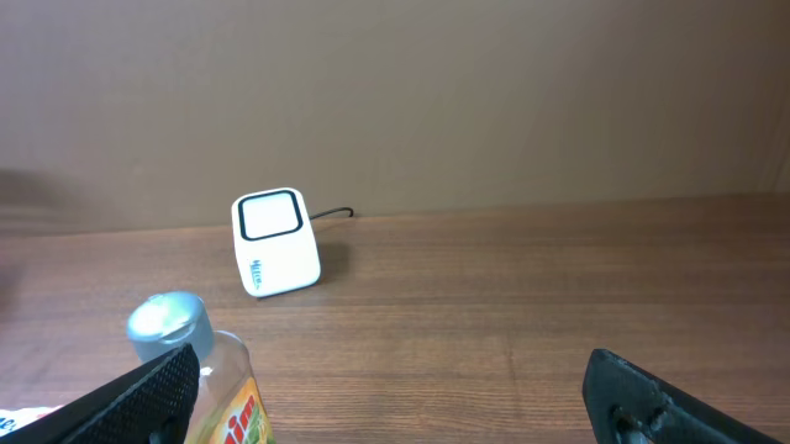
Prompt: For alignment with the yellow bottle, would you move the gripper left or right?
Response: left

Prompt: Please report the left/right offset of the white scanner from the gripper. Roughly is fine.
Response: 132 millimeters left

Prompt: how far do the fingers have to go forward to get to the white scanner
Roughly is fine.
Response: 325 millimeters

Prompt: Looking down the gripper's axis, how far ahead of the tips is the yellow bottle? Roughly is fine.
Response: 62 millimeters

